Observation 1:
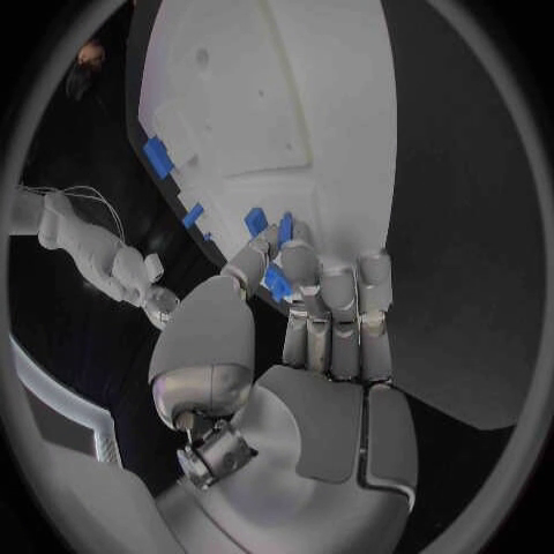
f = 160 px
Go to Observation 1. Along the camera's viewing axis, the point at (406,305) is 4.6 inches out.
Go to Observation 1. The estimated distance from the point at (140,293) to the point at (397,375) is 22.6 inches.
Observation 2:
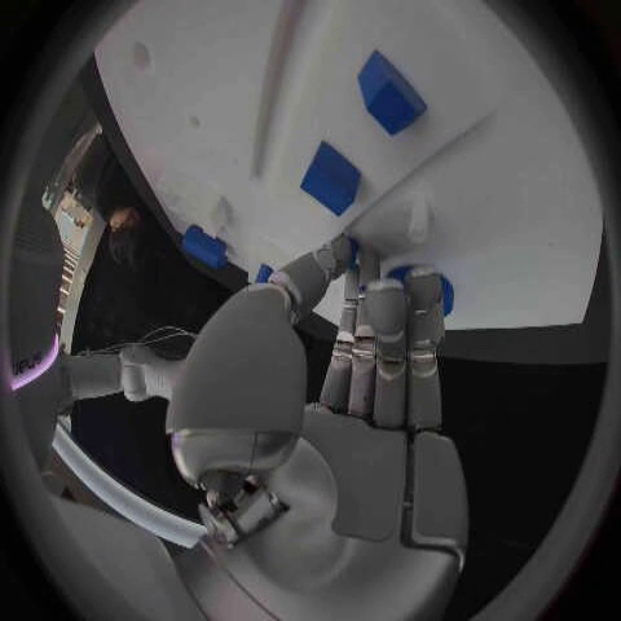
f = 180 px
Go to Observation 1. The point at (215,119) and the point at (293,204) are 3.5 inches apart.
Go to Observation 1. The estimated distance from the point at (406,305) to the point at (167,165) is 14.3 inches.
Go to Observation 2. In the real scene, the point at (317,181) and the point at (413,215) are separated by 1.9 inches, point to point.
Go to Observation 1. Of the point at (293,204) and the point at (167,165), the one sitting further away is the point at (167,165).
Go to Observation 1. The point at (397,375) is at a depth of 8.8 inches.
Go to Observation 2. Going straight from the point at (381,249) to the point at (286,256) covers 4.0 inches.
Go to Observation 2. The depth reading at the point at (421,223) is 2.8 inches.
